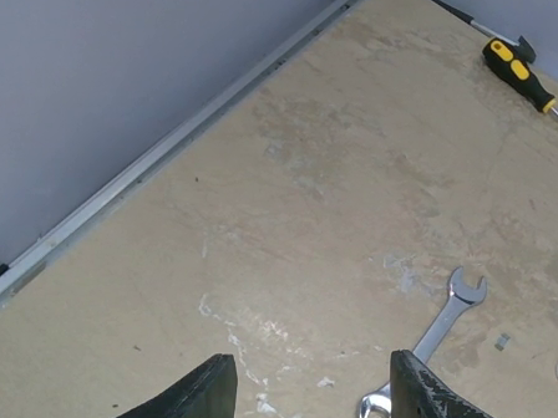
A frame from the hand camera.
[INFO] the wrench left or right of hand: right
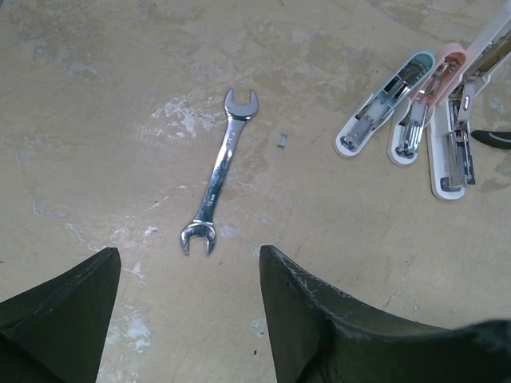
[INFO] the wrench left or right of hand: right
